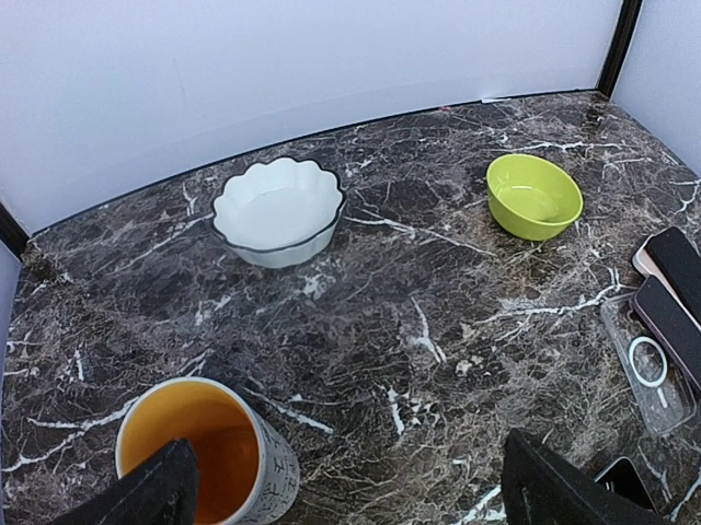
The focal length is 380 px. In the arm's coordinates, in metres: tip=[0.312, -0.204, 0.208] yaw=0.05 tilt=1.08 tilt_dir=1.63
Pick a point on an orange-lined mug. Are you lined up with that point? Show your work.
Orange-lined mug: pixel (203, 454)
Spot straight below the gripper: (357, 495)
Offset right in the image ≈ -0.117 m
Offset up in the image ≈ 0.026 m
Image right, in the arm's axes = (cos(yaw), sin(yaw)) = (cos(0.05), sin(0.05)) = (0.999, 0.050)
Image up, in the arm's axes = (-sin(yaw), cos(yaw)) = (-0.050, 0.999)
Move = offset right * image right + offset up * image up = -0.117 * (0.999, 0.050) + 0.026 * (-0.050, 0.999) = (-0.118, 0.020) m
New position = tip + move = (0.312, -0.204) + (-0.118, 0.020) = (0.194, -0.184) m
Distance to move = sqrt((-0.118)^2 + 0.020^2) = 0.120 m
Lined up (within 0.02 m)? 0.120 >= 0.02, so no
